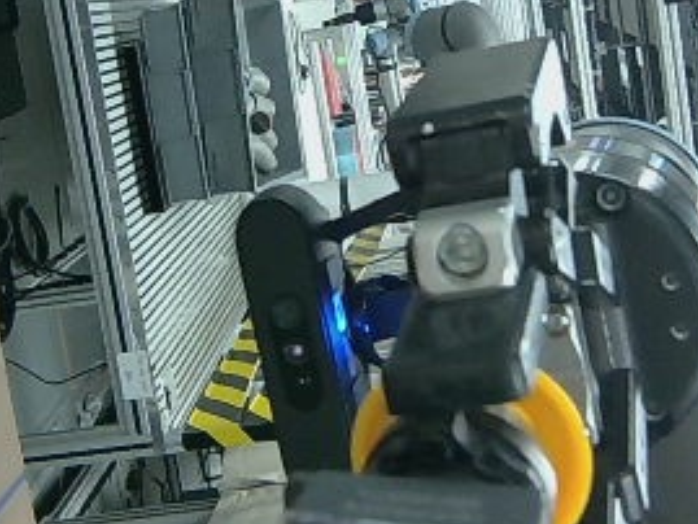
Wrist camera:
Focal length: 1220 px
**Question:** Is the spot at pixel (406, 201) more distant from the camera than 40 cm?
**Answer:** no

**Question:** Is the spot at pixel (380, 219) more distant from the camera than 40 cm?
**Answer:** no

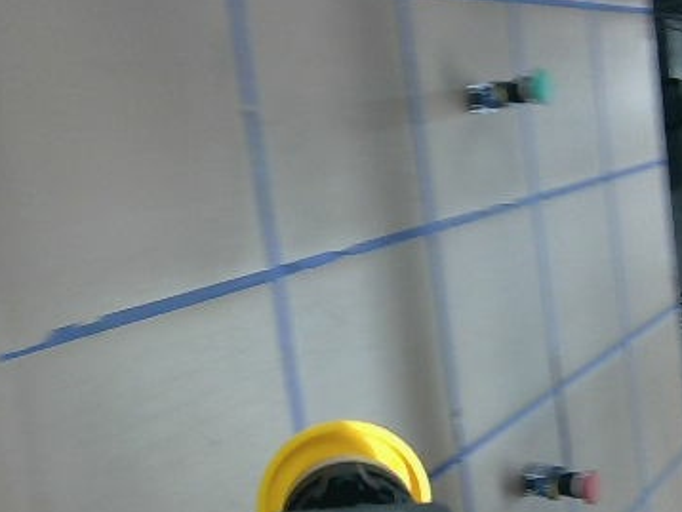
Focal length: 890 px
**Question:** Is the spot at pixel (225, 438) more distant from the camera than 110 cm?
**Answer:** no

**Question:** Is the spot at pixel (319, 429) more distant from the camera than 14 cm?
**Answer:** yes

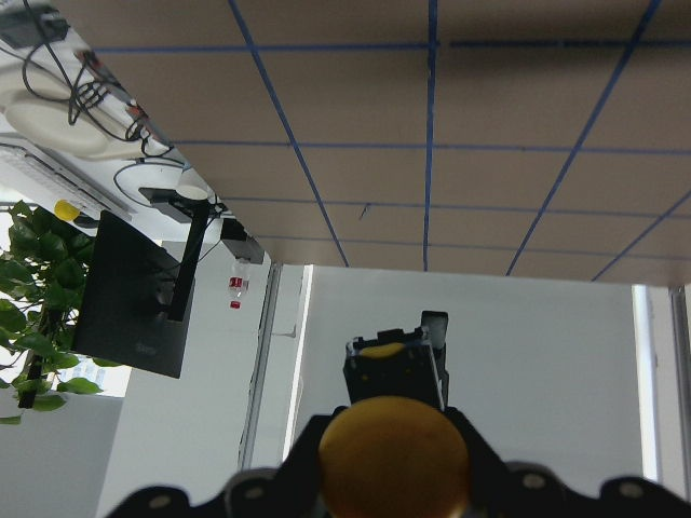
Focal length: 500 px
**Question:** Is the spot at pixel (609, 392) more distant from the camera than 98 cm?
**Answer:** yes

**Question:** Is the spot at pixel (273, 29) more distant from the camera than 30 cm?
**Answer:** yes

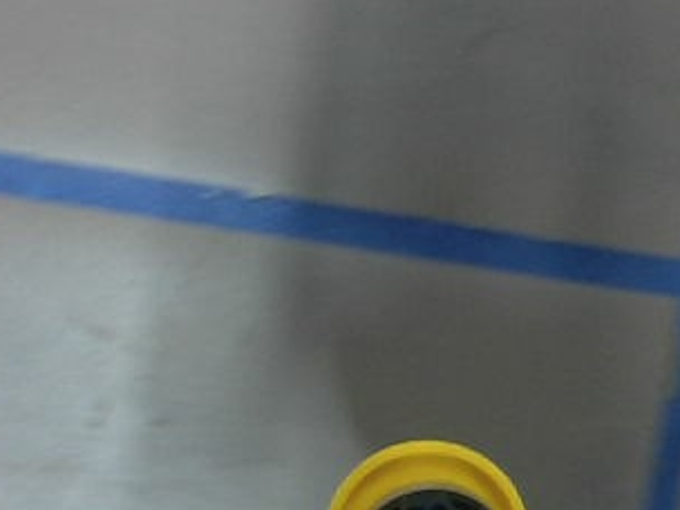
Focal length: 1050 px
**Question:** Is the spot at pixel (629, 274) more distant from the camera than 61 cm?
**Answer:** no

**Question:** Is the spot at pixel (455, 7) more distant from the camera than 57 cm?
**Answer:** no

